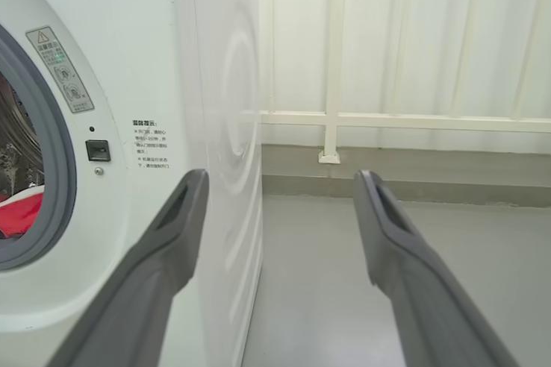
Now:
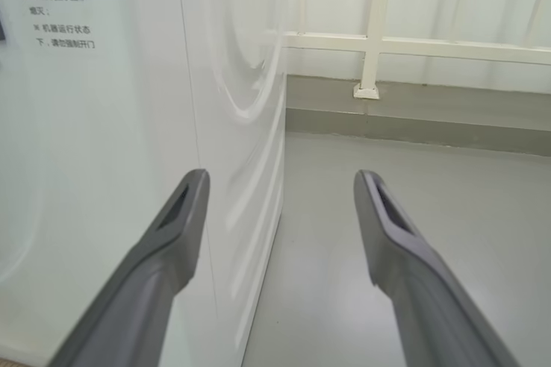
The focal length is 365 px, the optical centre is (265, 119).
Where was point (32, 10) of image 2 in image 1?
[138, 151]
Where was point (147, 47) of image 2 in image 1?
[192, 166]
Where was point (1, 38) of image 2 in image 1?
[108, 160]
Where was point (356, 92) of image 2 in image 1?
[320, 158]
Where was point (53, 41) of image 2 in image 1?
[147, 165]
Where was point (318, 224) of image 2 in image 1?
[293, 274]
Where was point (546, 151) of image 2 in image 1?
[482, 202]
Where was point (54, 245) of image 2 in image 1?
hidden
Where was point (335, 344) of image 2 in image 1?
out of view
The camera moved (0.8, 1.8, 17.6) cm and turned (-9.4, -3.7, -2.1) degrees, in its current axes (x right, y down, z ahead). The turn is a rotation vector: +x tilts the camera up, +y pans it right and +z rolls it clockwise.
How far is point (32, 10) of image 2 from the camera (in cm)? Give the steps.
Match in image 1: (138, 151)
Lens distortion: small
Corrected for the turn = (138, 151) rotated by (9.4, 3.7, 2.1) degrees = (164, 87)
Disparity in x = 164 − 32 = 132 px
Pixels from centre = 164 − 265 = -101 px
Depth = (focal length × move right − pixels from centre × move ahead) / disparity = (365 × 0.8 − (-101) × 17.6) / 132 = (292 − (-1777.6)) / 132 = 2069.6 / 132 = 15.7 cm
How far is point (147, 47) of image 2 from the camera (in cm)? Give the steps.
Match in image 1: (192, 166)
Lens distortion: small
Corrected for the turn = (192, 166) rotated by (9.4, 3.7, 2.1) degrees = (216, 103)
Disparity in x = 216 − 147 = 69 px
Pixels from centre = 216 − 265 = -49 px
Depth = (focal length × move right − pixels from centre × move ahead) / disparity = (365 × 0.8 − (-49) × 17.6) / 69 = (292 − (-862.4)) / 69 = 1154.4 / 69 = 16.7 cm
